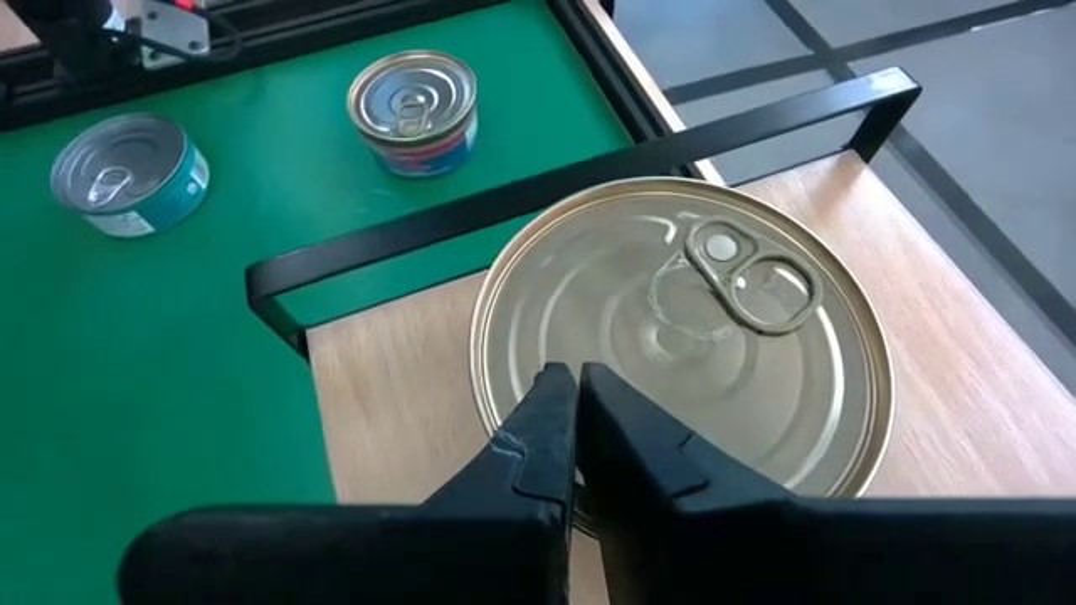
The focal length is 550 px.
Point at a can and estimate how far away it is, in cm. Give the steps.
Pixel: (128, 178)
Endpoints: (81, 214), (185, 137)
Span in pixels = √((185 − 81)² + (214 − 137)²) = 129 px
True span ≈ 7.9 cm
Distance = focal length × true span ÷ span in pixels = 550 × 7.9 ÷ 129 = 33.7 cm
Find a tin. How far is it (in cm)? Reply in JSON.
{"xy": [659, 279], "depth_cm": 13.8}
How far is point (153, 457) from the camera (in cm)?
29.5
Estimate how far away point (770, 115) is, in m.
0.16
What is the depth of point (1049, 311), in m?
1.26
